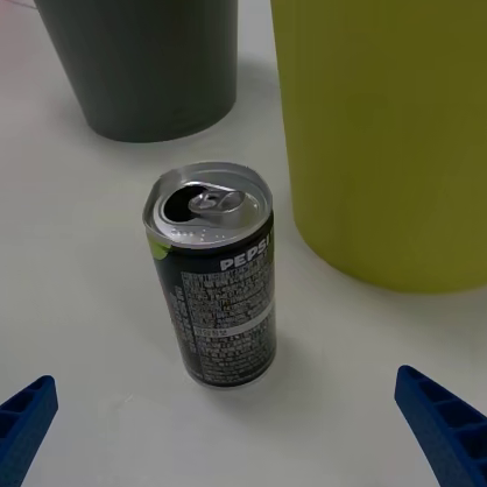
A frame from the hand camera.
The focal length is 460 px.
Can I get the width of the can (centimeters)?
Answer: About 5.0cm
